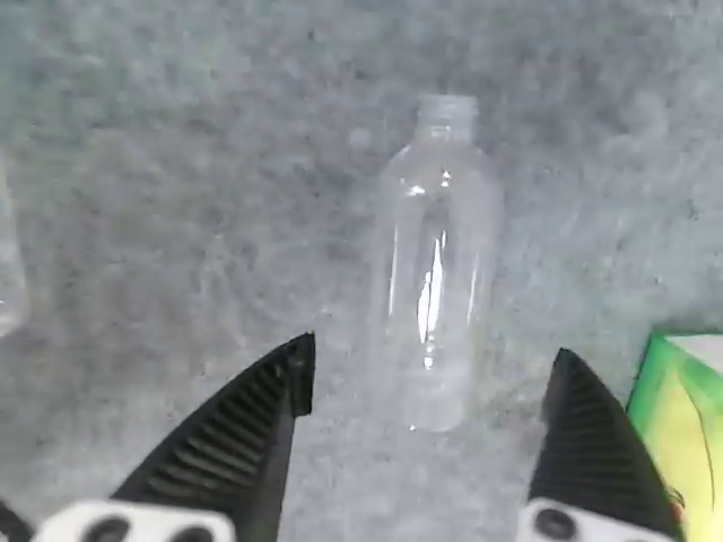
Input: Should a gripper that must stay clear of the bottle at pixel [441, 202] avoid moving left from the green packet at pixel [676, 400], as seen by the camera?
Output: yes
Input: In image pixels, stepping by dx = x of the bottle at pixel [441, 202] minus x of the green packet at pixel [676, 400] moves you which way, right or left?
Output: left
